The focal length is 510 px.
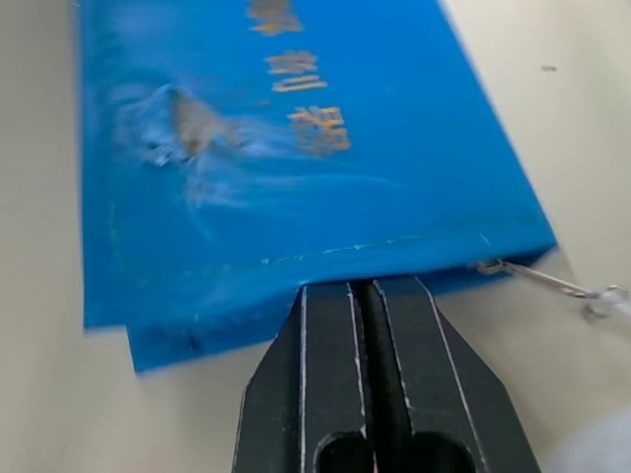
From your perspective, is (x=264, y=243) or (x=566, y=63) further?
(x=566, y=63)

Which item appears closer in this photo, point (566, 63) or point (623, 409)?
point (623, 409)

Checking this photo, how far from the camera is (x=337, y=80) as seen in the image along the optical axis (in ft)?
0.357

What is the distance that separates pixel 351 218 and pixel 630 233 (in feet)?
0.212

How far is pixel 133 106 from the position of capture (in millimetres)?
108

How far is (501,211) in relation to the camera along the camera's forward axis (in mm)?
98

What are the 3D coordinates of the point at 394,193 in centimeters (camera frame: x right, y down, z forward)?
(1.5, -0.8, 10.0)

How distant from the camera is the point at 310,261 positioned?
0.090m

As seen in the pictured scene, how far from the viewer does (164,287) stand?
0.292 feet

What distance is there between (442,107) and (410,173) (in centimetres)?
2.0

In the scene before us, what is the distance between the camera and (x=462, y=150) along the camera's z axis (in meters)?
0.108

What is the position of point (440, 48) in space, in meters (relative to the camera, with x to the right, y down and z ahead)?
(0.028, -0.042, 0.114)

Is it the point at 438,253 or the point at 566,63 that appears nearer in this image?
the point at 438,253

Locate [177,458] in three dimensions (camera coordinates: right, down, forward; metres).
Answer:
(-0.025, 0.041, 0.092)

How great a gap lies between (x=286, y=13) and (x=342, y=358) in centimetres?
8.7

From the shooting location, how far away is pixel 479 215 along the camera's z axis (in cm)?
9.7

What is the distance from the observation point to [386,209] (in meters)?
0.098

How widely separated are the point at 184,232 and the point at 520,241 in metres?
0.062

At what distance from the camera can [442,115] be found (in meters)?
0.111

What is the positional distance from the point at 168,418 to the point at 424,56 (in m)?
0.092

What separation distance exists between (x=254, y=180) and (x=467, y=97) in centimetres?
5.2
